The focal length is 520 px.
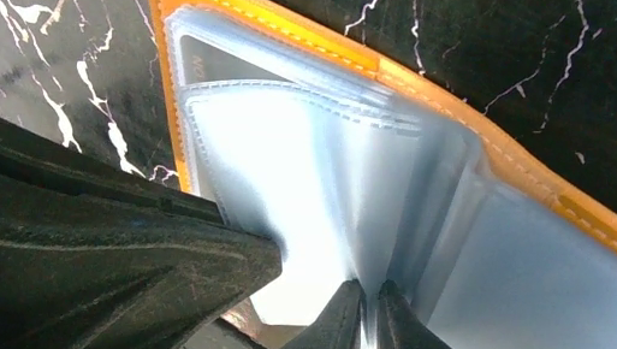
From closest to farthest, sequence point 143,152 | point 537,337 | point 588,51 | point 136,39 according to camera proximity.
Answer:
point 588,51 < point 537,337 < point 136,39 < point 143,152

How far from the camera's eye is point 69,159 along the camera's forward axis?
0.12 meters

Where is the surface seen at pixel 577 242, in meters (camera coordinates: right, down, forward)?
(0.047, 0.012, 0.086)

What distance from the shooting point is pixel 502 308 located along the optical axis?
0.340 ft

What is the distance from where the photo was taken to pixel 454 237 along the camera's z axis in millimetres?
103

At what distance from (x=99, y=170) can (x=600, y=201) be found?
0.10m

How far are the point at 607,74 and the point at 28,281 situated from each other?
0.352ft

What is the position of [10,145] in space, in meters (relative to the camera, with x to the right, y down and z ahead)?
(-0.056, -0.005, 0.106)

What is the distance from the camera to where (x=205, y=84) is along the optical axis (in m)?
0.12

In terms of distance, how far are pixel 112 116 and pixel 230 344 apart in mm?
146

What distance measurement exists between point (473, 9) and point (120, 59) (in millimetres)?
114

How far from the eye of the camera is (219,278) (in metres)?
0.13

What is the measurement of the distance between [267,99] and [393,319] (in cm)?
5.4

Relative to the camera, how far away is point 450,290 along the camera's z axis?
11.1cm

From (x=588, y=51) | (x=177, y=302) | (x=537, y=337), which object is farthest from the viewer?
(x=177, y=302)

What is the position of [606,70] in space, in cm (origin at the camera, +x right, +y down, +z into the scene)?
(4.8, -1.7, 8.0)

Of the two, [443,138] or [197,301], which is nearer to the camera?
[443,138]

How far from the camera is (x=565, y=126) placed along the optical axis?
0.09m

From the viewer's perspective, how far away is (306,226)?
0.13 metres

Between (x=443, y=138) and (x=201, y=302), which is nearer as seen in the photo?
(x=443, y=138)

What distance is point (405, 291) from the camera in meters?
0.12

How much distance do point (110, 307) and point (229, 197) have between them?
3.9 cm

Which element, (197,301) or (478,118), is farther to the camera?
(197,301)
